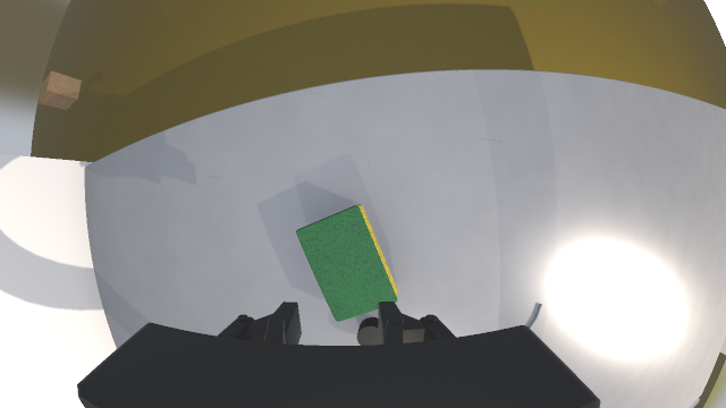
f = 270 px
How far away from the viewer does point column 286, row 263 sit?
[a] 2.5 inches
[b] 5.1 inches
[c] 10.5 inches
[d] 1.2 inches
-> c
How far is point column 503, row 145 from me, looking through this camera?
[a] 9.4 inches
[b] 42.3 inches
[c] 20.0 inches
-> a
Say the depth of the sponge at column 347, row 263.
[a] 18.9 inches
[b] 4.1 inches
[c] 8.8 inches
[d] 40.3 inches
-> c
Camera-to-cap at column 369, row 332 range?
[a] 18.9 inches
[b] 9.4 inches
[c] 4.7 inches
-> b
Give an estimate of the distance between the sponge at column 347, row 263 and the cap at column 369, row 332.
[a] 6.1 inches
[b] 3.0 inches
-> b
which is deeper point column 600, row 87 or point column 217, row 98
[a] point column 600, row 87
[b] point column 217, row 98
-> b
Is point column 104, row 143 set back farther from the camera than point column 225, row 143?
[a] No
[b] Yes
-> b
